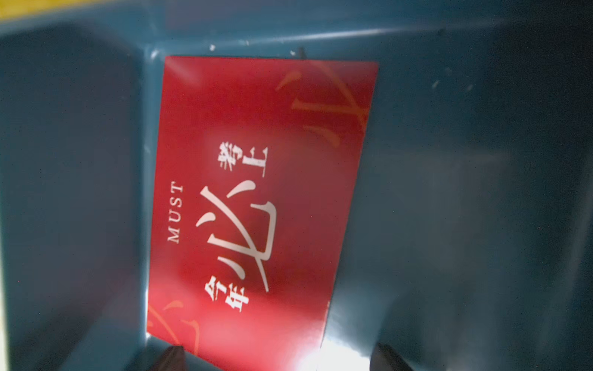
| range to the spot at pixel <158, 245> | 11.6 cm |
| camera-to-spot at pixel <544, 250> distance | 8.3 cm |
| lens-to-spot at pixel <151, 299> distance | 11.8 cm |
